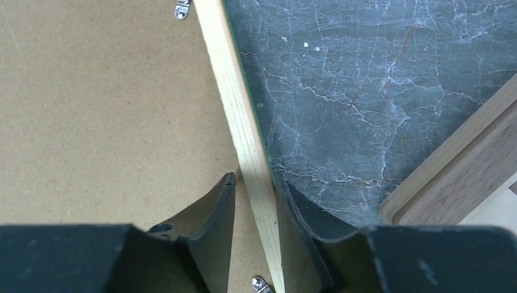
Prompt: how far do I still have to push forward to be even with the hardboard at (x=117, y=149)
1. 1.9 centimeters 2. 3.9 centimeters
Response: 1. 1.9 centimeters

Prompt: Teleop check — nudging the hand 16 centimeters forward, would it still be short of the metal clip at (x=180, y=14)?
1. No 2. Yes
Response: 1. No

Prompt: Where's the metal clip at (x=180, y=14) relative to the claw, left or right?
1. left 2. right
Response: 1. left

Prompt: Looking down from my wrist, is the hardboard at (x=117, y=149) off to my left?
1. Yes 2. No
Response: 1. Yes

